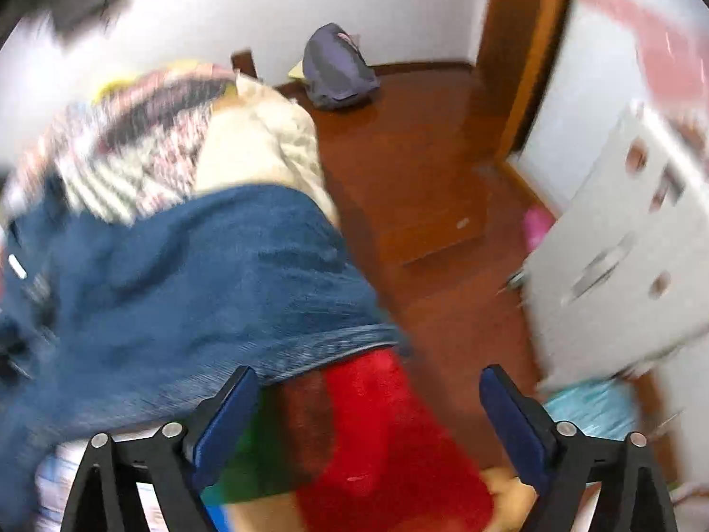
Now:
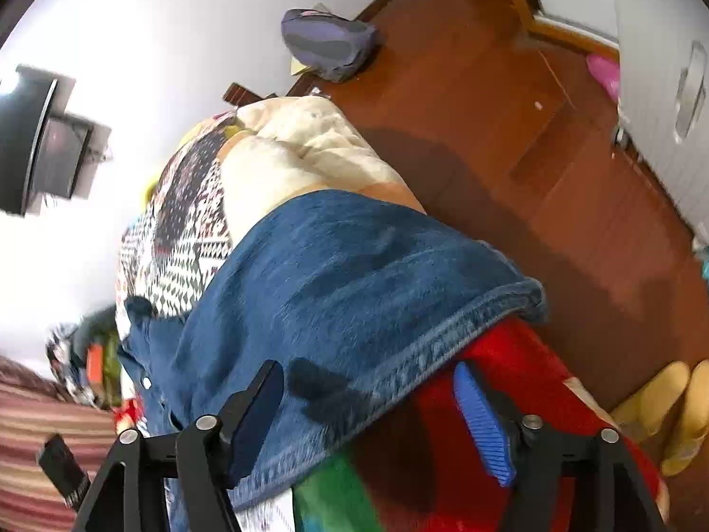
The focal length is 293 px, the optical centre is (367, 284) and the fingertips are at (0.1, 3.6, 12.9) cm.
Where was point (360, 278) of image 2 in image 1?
[306, 270]
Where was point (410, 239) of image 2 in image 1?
[343, 264]
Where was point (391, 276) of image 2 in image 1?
[329, 281]
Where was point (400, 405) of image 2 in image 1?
[309, 372]
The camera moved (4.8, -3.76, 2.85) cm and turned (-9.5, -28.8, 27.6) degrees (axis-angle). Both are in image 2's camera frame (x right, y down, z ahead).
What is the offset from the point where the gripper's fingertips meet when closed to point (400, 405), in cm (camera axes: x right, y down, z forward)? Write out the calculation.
Match in image 1: (309, 372)
Lens distortion: small
Corrected for the turn = (309, 372) rotated by (9.5, 28.8, -27.6) degrees = (492, 306)
Parallax in y = 306 - 405 = -99 px
Pixels from centre = 306 - 284 = 22 px
Depth = (focal length × move down - pixels from centre × move ahead) / parallax = (293 × (-3.76) - 22 × 2.85) / (-99) = (-1101.68 - 62.7) / (-99) = -1164.38 / (-99) = 11.8 cm
Right of the camera ≈ 1.4 cm
Down from the camera ≈ 5.2 cm
Offset = (right, down, depth) - fingertips = (1.4, 5.2, 11.8) - (0.1, 3.6, 12.9) = (1.3, 1.6, -1.1) cm
Between the fingers? maybe
